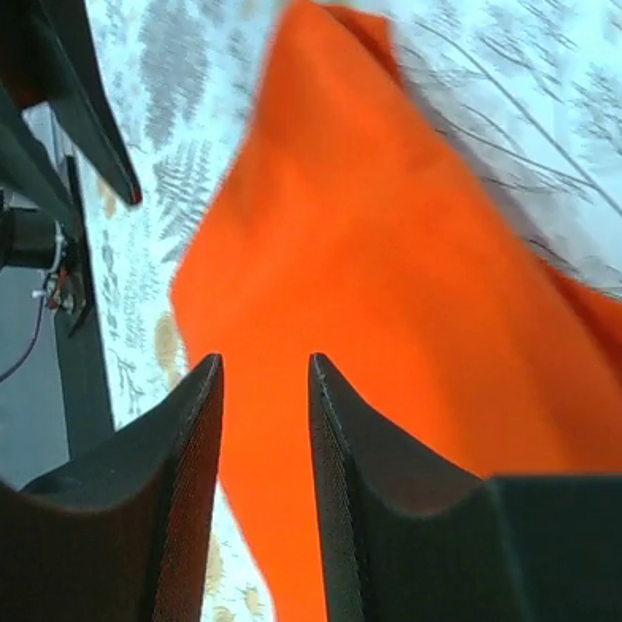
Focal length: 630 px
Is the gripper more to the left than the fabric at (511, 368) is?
Yes

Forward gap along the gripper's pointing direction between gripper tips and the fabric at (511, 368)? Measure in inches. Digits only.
0.8

